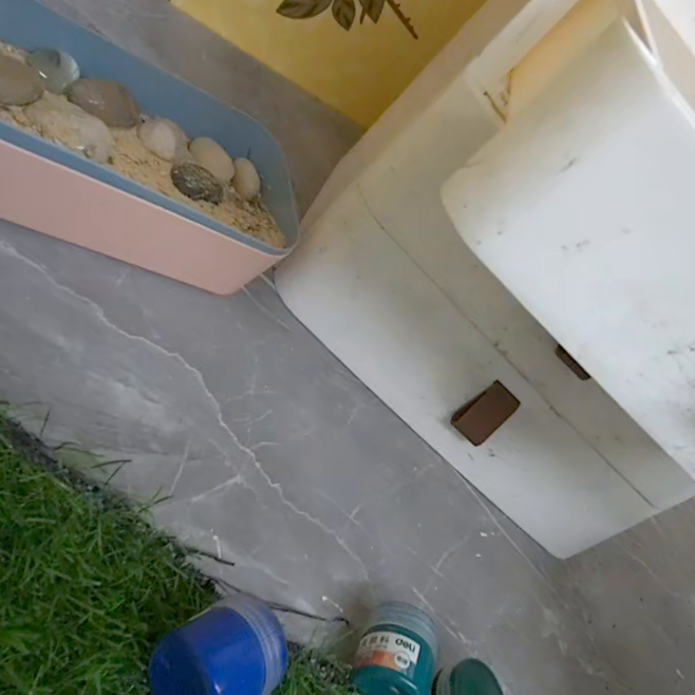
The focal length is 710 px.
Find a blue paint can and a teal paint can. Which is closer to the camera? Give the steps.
Blue paint can: pixel (219, 660), depth ≈ 21.9 cm
Teal paint can: pixel (401, 638), depth ≈ 29.4 cm
Compare the depths: 21.9 < 29.4
Closer: blue paint can
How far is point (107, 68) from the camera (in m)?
0.34
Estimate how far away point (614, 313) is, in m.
0.24
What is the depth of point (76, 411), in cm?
27.4
